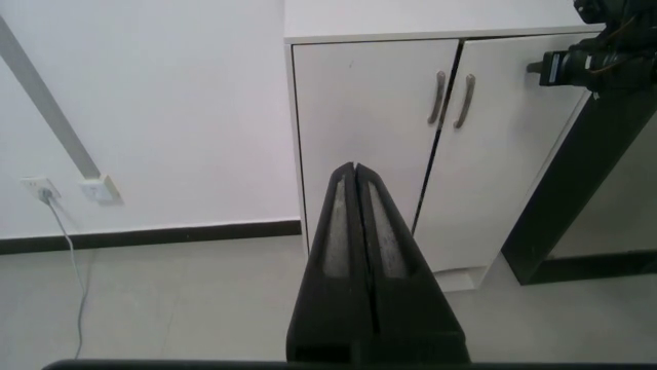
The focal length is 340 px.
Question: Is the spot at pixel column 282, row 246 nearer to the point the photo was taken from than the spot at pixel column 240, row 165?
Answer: No

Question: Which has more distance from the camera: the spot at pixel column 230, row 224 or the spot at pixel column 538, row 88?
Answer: The spot at pixel column 230, row 224

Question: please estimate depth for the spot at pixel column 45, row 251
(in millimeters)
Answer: 979 mm

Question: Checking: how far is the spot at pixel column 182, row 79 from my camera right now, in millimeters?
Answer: 669 mm

